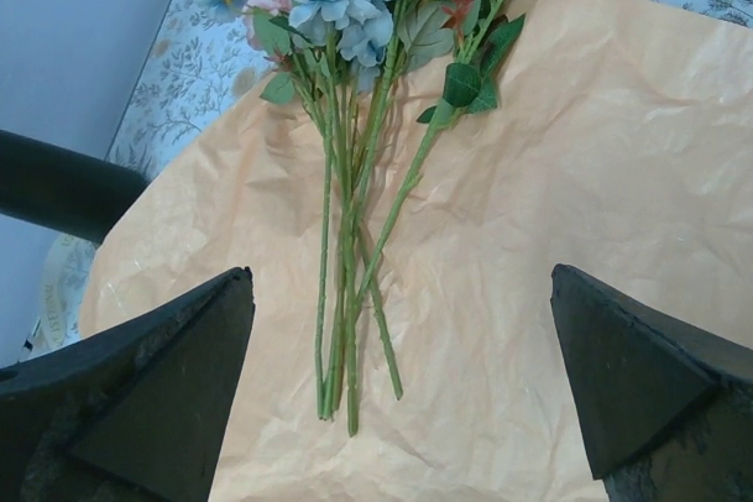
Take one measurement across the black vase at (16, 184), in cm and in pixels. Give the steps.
Actual size ≈ 8.2 cm
Edge pixels: (7, 215), (31, 139)
Apparent size = √((31 - 7)² + (215 - 139)²) = 80 px
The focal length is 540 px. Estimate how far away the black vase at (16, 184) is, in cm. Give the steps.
Depth = focal length · actual size / apparent size = 540 · 8.2 / 80 = 55.4 cm
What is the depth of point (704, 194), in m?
0.28
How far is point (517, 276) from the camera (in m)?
0.33
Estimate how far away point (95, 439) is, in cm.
7.4
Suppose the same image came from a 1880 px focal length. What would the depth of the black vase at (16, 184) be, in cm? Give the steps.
Depth = focal length · actual size / apparent size = 1880 · 8.2 / 80 = 192.7 cm
